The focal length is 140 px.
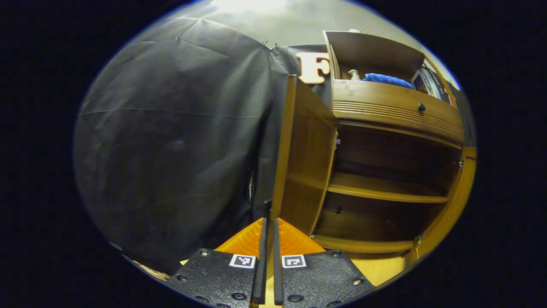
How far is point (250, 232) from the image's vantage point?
9.4 centimetres

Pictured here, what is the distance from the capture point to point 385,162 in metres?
0.50

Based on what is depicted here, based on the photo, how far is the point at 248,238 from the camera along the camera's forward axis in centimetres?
8.7

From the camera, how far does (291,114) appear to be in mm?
124

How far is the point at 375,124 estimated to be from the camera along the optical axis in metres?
0.26

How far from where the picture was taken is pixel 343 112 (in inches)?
11.77

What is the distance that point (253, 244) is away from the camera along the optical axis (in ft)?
0.26

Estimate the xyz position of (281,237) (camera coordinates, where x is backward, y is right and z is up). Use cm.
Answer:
(-9.0, 0.7, -7.3)

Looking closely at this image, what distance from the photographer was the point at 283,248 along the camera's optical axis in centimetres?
7.4

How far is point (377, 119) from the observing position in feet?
0.82
